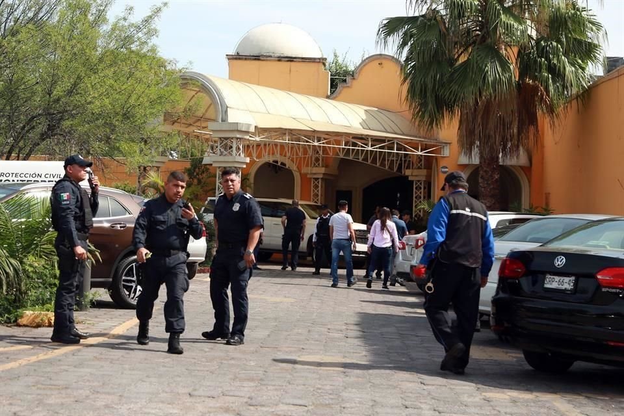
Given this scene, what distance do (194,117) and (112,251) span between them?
56.3ft

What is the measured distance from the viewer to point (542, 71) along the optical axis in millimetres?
20828

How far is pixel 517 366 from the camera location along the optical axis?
8719 mm

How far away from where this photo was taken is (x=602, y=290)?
7.27 m

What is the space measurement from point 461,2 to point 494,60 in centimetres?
157

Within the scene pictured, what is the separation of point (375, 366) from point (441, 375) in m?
0.64

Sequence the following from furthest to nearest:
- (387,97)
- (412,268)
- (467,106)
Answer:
(387,97)
(467,106)
(412,268)

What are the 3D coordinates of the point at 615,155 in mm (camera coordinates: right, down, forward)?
(6151, -1072, 18562)

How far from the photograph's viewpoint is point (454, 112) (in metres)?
21.9

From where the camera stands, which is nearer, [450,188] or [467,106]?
[450,188]

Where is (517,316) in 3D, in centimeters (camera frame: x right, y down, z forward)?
(175, 93, 780)

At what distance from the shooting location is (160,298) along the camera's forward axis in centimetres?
1388

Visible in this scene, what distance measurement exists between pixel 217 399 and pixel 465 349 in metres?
2.47

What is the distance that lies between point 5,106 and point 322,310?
9.33 m

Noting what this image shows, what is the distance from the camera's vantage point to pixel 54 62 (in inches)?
750

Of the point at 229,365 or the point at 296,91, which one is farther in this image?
the point at 296,91

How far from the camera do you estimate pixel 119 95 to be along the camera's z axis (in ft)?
65.7

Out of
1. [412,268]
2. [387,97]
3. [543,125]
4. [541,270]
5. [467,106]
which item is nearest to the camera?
[541,270]

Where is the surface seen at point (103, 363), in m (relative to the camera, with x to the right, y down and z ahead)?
(-1.75, 1.30, 7.70)

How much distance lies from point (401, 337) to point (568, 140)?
14450mm

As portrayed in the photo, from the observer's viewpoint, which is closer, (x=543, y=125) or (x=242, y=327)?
(x=242, y=327)

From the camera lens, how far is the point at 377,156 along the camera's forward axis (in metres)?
29.0

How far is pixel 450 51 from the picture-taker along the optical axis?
70.2 feet
